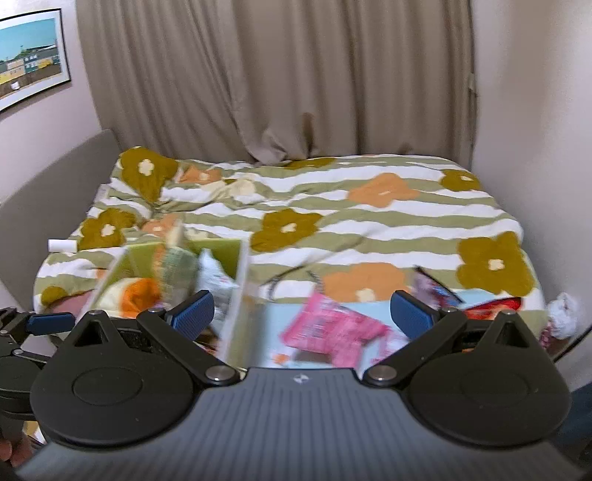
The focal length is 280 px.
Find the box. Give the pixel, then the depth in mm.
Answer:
(238, 292), 329 mm

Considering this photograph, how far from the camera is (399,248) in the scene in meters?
0.78

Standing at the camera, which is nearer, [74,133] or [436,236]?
[436,236]

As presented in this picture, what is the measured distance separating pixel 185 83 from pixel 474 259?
1.47 m

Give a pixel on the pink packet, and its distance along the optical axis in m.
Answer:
(333, 329), 0.339 m

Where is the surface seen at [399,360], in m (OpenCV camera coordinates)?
(0.025, 0.033, 0.061)

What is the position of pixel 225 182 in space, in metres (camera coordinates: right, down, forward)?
(-0.324, -0.206, 1.148)

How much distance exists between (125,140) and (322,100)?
3.852 ft

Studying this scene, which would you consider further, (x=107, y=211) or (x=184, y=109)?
(x=184, y=109)

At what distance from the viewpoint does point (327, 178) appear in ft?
3.63

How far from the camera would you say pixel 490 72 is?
870 mm

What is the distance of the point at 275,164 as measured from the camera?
1272mm

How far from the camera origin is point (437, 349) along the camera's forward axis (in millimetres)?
64

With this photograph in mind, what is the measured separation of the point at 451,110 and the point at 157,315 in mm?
1501

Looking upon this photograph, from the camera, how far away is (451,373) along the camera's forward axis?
0.05 metres

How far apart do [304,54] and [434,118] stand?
0.71m

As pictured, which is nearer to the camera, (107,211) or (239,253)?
(239,253)

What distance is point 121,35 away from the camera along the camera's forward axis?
0.96 meters

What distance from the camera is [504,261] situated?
2.080ft
